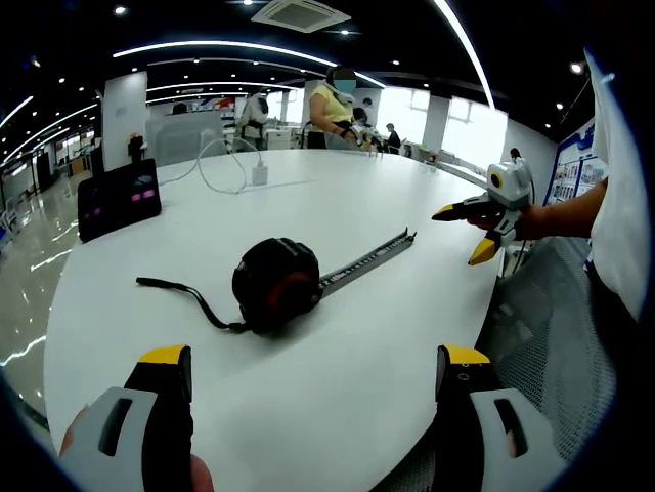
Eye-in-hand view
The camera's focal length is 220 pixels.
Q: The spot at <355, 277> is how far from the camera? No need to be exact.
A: 0.30 m
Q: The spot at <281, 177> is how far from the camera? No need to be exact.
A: 0.69 m
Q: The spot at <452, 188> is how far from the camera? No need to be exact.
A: 1.04 m
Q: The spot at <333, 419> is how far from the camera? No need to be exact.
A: 0.15 m
